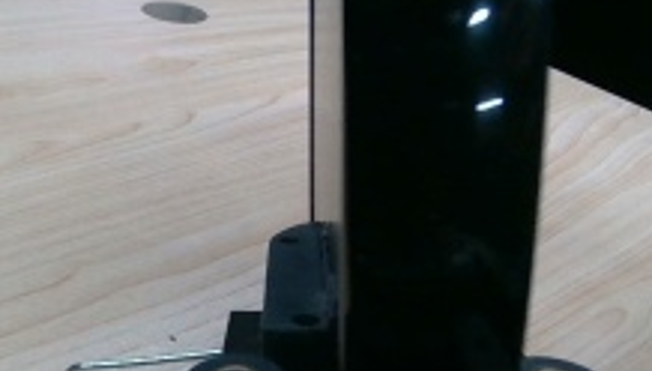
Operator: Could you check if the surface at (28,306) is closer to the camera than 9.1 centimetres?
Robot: no
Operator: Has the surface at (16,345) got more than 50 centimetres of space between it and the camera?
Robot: no
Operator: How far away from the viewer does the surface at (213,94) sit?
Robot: 38.5 centimetres, roughly.
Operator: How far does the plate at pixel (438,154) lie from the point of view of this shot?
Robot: Estimated at 5.2 centimetres.
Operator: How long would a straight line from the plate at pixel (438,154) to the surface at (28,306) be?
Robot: About 19.6 centimetres apart.
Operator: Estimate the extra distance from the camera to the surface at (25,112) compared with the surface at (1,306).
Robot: About 11.6 centimetres further away.
